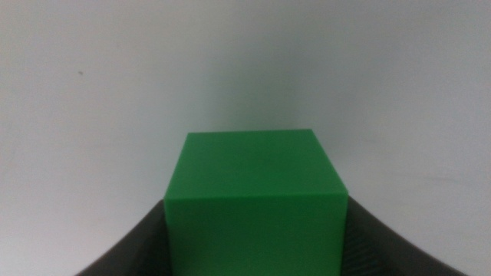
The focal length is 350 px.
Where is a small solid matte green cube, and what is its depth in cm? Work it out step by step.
Location: (256, 196)
Endpoints: (164, 202), (347, 202)
Apparent size = 347 - 164 = 183 px
Actual size ≈ 5.1 cm
Depth = focal length × actual size / apparent size = 350 × 5.1 / 183 = 9.8 cm
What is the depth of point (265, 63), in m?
0.149
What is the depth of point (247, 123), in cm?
15.9
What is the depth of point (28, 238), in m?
0.172
